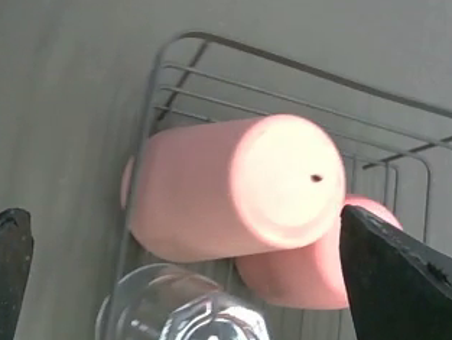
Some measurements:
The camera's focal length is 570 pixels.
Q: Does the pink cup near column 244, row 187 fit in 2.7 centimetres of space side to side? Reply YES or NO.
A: NO
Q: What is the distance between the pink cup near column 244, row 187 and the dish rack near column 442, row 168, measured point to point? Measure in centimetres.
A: I'd say 35 centimetres.
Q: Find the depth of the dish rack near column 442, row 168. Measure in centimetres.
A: The dish rack near column 442, row 168 sits about 52 centimetres away.
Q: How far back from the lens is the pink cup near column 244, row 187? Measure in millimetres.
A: Roughly 242 millimetres.
